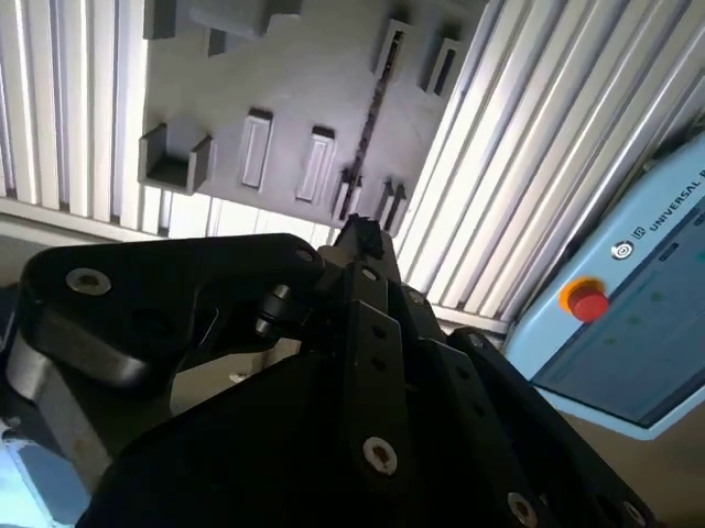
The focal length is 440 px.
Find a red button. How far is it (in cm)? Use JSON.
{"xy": [588, 303], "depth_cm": 35.2}
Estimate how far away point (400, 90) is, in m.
0.31
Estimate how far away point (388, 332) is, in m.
0.09
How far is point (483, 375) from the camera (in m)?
0.10
